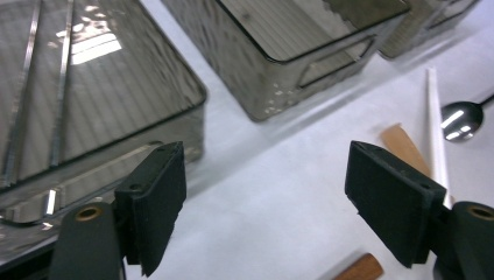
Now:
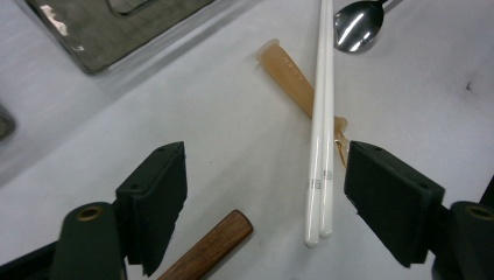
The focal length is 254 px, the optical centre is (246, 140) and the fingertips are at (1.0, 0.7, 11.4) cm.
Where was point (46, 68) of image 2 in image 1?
[222, 110]
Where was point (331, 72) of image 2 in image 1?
[443, 154]
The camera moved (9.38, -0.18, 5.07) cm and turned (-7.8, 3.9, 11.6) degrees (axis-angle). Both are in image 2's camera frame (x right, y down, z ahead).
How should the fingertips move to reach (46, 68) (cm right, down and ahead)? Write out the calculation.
Match in image 1: (222, 110)
Lens distortion: small
With the camera's turn undone = (222, 110) rotated by (7.8, -3.9, -11.6) degrees = (194, 81)
Disparity in x = 194 - 46 = 148 px
Pixels from centre = 194 - 246 = -52 px
Depth = (focal length * move right - pixels from centre * move ahead) / disparity = (254 * 9.38 - (-52) * 5.07) / 148 = (2382.52 - (-263.64)) / 148 = 2646.16 / 148 = 17.9 cm
Right of the camera: about -14.4 cm
Down from the camera: about -5.1 cm
Offset = (right, down, depth) - fingertips = (-14.4, -5.1, 17.9) - (1.0, 0.7, 11.4) = (-15.4, -5.8, 6.5) cm
Would the fingertips close on that exact spot? no
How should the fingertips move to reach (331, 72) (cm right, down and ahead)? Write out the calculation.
Match in image 1: (443, 154)
Lens distortion: small
With the camera's turn undone = (443, 154) rotated by (7.8, -3.9, -11.6) degrees = (414, 83)
Disparity in x = 414 - 331 = 83 px
Pixels from centre = 414 - 246 = 168 px
Depth = (focal length * move right - pixels from centre * move ahead) / disparity = (254 * 9.38 - 168 * 5.07) / 83 = (2382.52 - 851.76) / 83 = 1530.76 / 83 = 18.4 cm
Right of the camera = (x - centre x) * depth / focal length = (331 - 246) * 18.4 / 254 = 6.2 cm
Down from the camera = (y - centre y) * depth / focal length = (72 - 140) * 18.4 / 254 = -4.9 cm
Offset = (right, down, depth) - fingertips = (6.2, -4.9, 18.4) - (1.0, 0.7, 11.4) = (5.2, -5.6, 7.0) cm
Would the fingertips close on that exact spot? no
